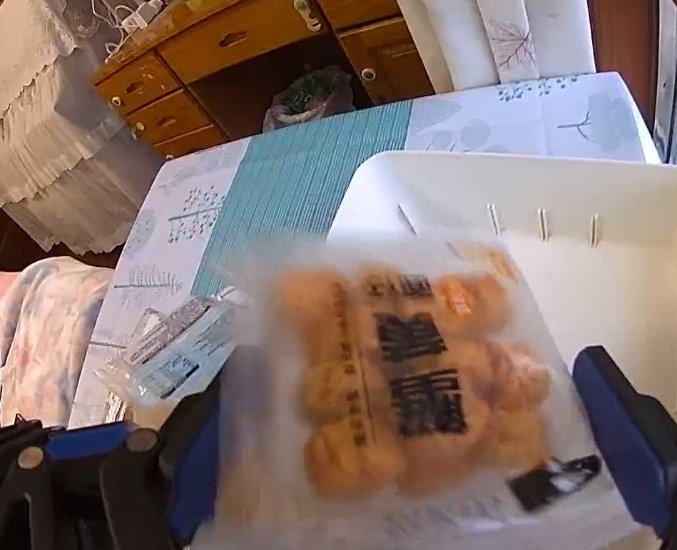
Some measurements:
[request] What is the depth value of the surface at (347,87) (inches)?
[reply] 51.2 inches
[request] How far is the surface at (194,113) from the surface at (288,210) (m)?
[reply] 0.910 meters
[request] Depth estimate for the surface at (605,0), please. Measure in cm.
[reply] 36.4 centimeters
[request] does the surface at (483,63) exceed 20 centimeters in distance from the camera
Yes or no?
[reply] Yes
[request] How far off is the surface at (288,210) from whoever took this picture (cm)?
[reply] 45.1 centimeters
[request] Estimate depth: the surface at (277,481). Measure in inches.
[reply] 3.5 inches
